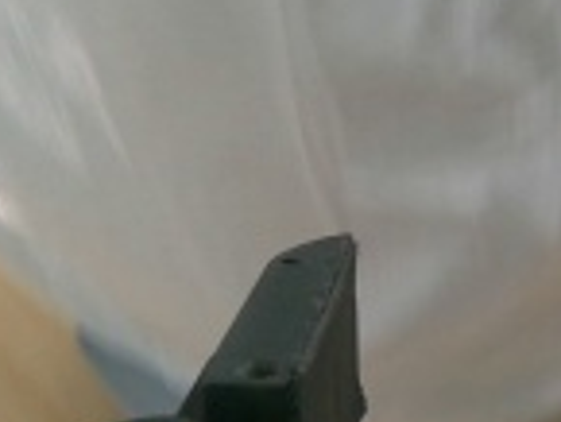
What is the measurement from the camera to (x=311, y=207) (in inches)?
5.58

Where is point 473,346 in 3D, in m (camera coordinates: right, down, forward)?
(0.039, 0.027, 0.164)

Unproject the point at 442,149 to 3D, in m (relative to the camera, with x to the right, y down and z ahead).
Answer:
(0.026, -0.010, 0.133)

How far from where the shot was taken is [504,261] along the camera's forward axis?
14.1cm

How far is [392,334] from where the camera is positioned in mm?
150

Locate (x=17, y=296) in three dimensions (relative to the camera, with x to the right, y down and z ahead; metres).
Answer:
(-0.097, 0.033, 0.344)

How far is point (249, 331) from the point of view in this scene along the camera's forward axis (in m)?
0.08

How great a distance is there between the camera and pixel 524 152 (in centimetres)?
13.4

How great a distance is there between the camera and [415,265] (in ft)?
0.47

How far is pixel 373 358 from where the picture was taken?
0.16 metres

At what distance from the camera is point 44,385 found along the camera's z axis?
0.996ft

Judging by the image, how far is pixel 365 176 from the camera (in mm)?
137
